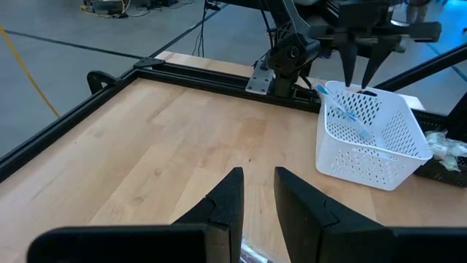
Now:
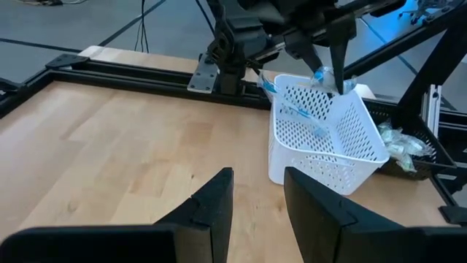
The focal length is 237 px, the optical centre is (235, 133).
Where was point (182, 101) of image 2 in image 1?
[240, 100]
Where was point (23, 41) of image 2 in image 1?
[96, 47]
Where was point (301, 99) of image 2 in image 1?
[349, 104]
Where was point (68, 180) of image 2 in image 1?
[153, 153]
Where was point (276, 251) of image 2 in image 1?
hidden
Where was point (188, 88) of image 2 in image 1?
[246, 89]
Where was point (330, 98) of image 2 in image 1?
[377, 105]
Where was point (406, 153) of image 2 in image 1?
[450, 153]
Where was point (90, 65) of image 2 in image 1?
[166, 66]
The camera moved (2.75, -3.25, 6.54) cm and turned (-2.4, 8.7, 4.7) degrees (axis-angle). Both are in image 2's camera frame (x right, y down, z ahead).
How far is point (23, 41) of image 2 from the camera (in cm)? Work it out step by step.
Same point in image 1: (96, 47)
Lens distortion: small
Without the rotation = (96, 47) rotated by (2.4, -8.7, -4.7) degrees = (31, 40)
Shift in x = 31 - 23 = 8 px, too small to triangulate
Estimated depth ≈ 239.1 cm
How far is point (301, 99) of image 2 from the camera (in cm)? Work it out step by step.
Same point in image 1: (349, 104)
Lens distortion: small
Without the rotation = (349, 104) rotated by (2.4, -8.7, -4.7) degrees = (305, 88)
Shift in y = 88 - 99 = -11 px
Pixels from centre = 88 - 133 = -45 px
Depth = (focal length · move down - pixels from centre · move ahead) / shift = (237 · (-3.25) - (-45) · 6.54) / (-11) = (-770.25 - (-294.3)) / (-11) = -475.95 / (-11) = 43.3 cm
